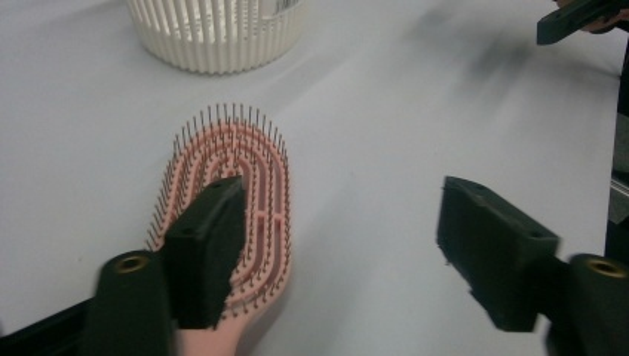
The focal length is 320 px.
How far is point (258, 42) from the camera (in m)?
0.246
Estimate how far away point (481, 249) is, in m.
0.079
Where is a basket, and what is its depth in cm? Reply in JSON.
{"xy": [215, 34], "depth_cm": 22.4}
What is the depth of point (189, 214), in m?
0.077
